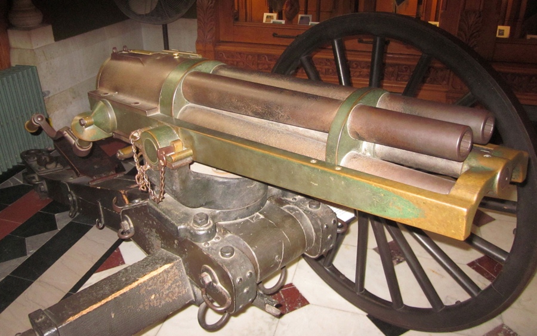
Looking through the camera, the metal chain is about 1.51 meters away.
Looking through the camera, the metal lifting ring located at (214,324) is about 1.53 meters away.
Looking through the camera, the surface at (249,277) is about 1.41 meters away.
Looking through the camera, the surface at (334,195) is about 1.27 meters away.
